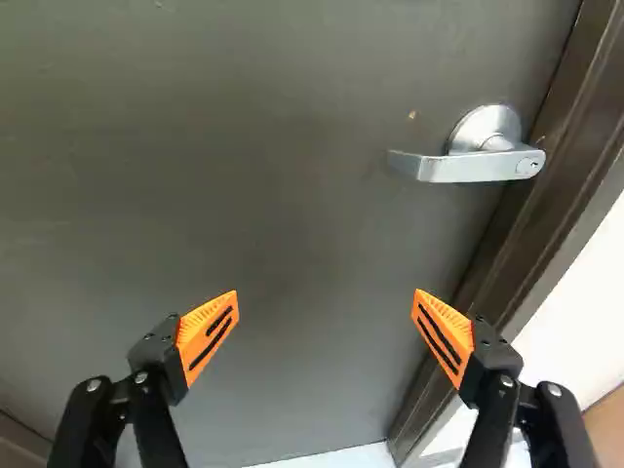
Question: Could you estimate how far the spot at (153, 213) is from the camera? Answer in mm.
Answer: 265 mm.

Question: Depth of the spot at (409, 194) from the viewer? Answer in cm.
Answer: 29.5 cm.

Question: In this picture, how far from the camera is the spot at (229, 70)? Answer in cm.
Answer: 20.4 cm.

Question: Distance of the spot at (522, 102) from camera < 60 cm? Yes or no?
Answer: Yes.

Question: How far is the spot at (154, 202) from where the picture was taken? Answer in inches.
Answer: 10.2 in.

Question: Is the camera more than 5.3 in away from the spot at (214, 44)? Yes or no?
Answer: Yes.

